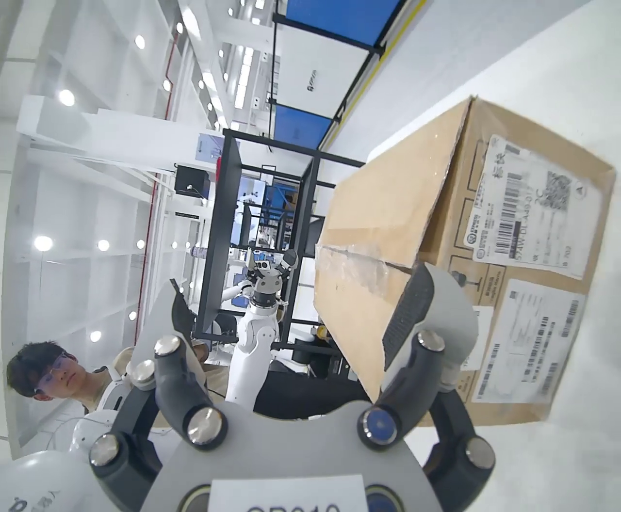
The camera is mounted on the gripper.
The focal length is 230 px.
Which has the lower depth value, the box at (387,228) or the surface at (422,165)?
the surface at (422,165)
Which has the larger depth value, the surface at (328,67) or the surface at (468,349)?
the surface at (328,67)
Need depth of the surface at (463,326) from the camera.
around 2.9 inches
Say which is more distant from the camera: the surface at (524,380) or the surface at (449,187).
the surface at (524,380)
Quick one: depth of the surface at (394,235)?
around 8.1 inches
